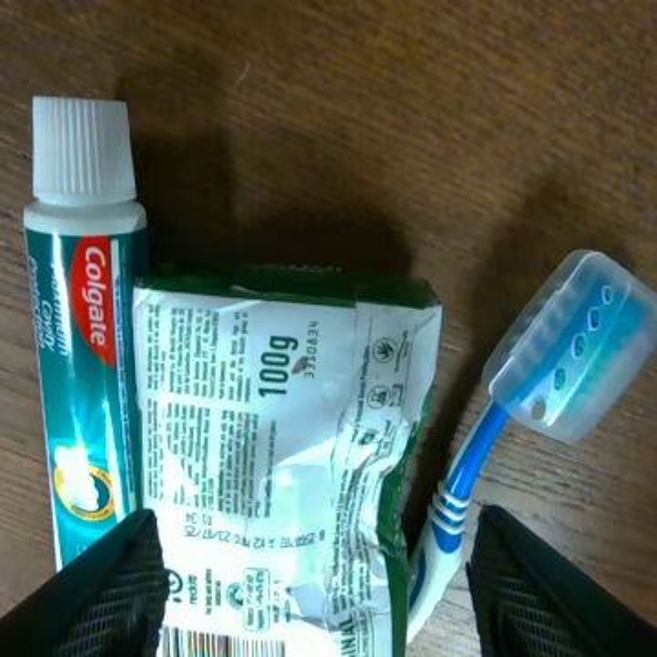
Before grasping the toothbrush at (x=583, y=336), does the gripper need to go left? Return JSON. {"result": false}
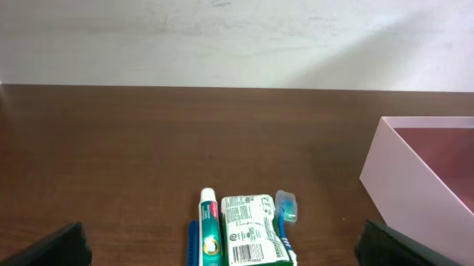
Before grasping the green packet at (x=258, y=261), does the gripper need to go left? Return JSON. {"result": false}
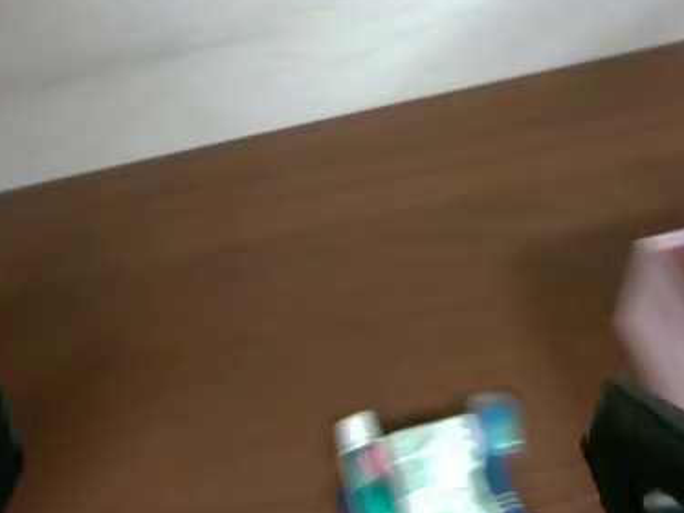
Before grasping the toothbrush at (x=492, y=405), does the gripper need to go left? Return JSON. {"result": false}
